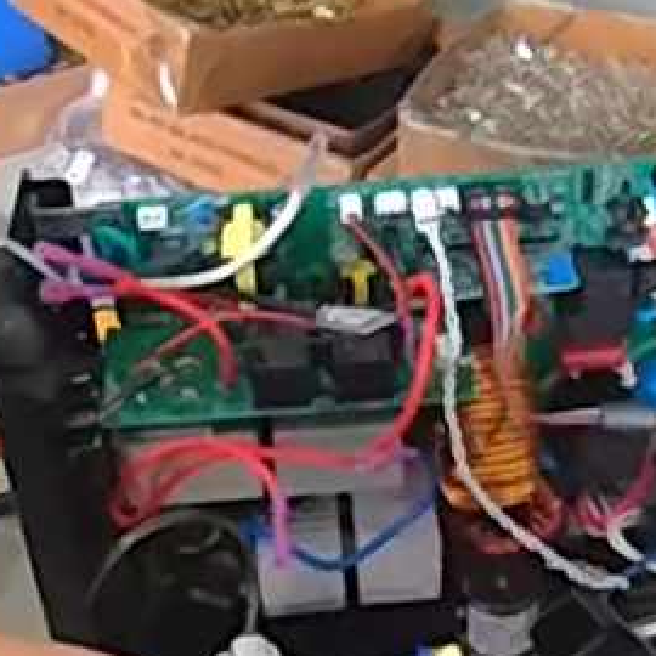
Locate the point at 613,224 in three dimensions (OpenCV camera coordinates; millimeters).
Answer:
(110, -40, 554)

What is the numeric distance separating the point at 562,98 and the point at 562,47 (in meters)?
0.060

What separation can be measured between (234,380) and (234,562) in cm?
8.5

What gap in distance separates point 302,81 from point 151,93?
0.101 m

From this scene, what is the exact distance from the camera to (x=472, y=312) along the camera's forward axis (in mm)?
535

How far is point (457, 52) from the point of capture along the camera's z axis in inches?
34.60

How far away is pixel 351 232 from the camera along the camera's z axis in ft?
1.787

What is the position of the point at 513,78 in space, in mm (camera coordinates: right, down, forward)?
(112, -150, 865)

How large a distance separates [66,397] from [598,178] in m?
0.214

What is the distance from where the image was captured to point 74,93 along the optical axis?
951mm

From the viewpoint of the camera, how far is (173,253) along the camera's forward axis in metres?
0.547

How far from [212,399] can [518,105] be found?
39.3cm

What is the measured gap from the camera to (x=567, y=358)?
57.6cm

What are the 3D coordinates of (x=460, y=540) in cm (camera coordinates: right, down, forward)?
(5.3, 8.5, 58.7)

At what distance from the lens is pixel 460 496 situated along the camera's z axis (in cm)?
56.2

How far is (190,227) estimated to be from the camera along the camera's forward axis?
0.543 metres

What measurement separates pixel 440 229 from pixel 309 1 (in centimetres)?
45.7

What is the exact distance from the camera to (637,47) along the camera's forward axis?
88.4 centimetres
